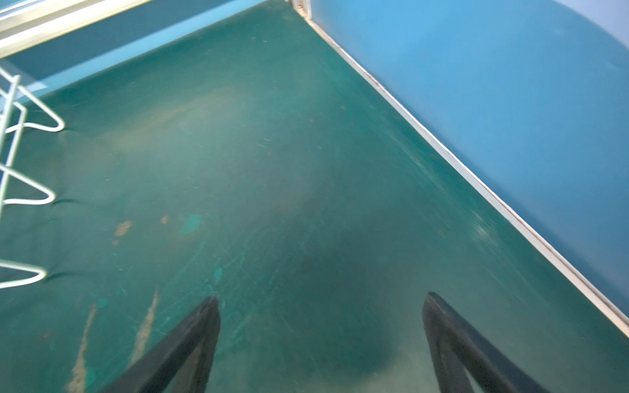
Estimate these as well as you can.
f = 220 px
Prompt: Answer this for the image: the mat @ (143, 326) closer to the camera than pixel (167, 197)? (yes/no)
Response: yes

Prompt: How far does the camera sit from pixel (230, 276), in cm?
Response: around 18.5 cm

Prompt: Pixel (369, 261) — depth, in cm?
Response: around 18.2 cm

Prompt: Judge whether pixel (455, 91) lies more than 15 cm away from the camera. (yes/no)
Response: yes

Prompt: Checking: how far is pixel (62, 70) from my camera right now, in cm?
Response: around 31.2 cm

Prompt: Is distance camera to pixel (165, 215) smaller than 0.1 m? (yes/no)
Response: no

